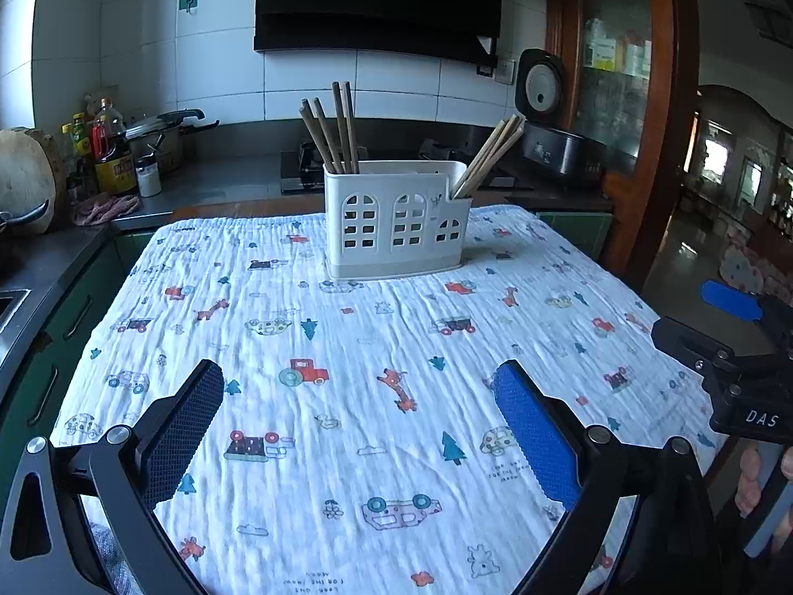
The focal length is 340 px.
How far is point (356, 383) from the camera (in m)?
0.299
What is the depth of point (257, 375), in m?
0.300
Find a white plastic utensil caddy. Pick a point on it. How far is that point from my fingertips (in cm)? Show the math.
Where the fingertips would meet: at (358, 356), depth ≈ 13.1 cm
White plastic utensil caddy: at (393, 221), depth ≈ 41.3 cm
Ahead = object depth − fingertip depth = 41.3 − 13.1 = 28.2 cm
Right of the fingertips ≈ 4.2 cm
Down from the fingertips ≈ -9.2 cm
Straight-line distance = √(ahead² + right² + down²) = √(28.2² + 4.2² + (-9.2)²) = 30.0 cm
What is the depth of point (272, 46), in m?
0.919
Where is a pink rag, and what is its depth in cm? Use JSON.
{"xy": [98, 209], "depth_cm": 62.6}
